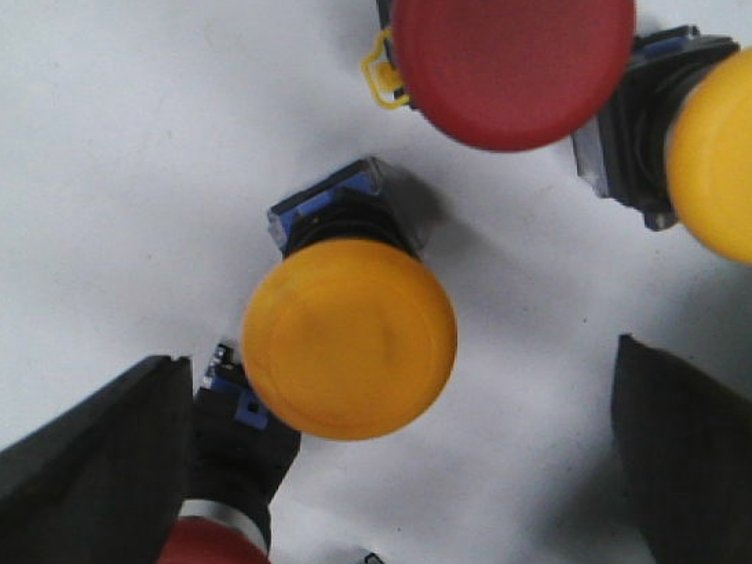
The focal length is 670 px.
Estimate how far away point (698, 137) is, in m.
0.112
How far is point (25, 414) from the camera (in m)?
0.199
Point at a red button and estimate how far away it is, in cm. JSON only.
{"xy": [514, 33], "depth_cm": 10.4}
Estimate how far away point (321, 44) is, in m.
0.175
